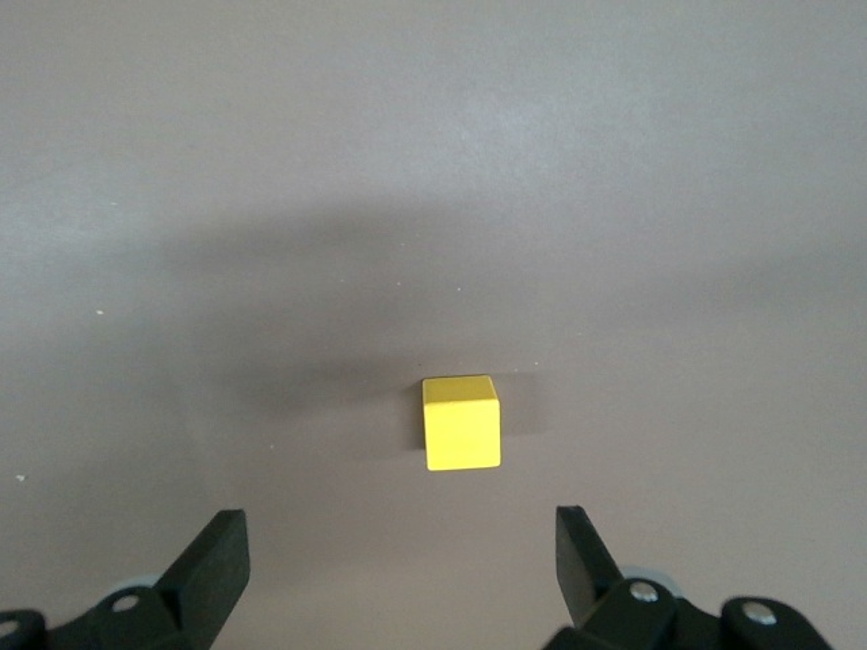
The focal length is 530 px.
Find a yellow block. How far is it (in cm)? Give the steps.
Position in the image: (462, 405)
Endpoints: (459, 376), (465, 467)
Size in pixels = √((465 - 459)² + (467 - 376)²) = 91 px
Physical size ≈ 6.5 cm
Depth = focal length · physical size / size in pixels = 530 · 6.5 / 91 = 37.9 cm
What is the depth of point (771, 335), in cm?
39.1
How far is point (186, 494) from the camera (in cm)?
41.0
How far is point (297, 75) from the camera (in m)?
0.335
